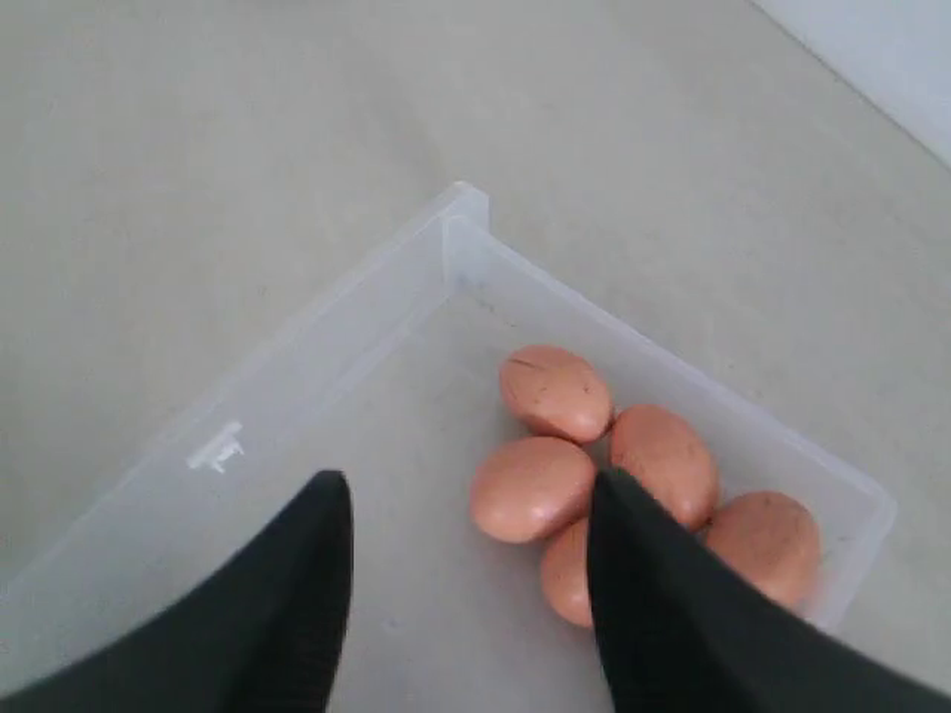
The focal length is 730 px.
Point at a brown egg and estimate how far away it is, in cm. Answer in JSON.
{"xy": [553, 389], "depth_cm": 33.7}
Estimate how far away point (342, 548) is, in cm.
11.9
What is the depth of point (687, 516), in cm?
30.7
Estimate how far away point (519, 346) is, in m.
0.40
